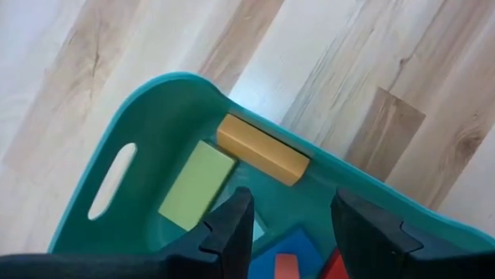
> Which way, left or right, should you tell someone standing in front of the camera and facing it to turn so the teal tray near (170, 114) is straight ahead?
right
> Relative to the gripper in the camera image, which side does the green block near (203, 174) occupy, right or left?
left
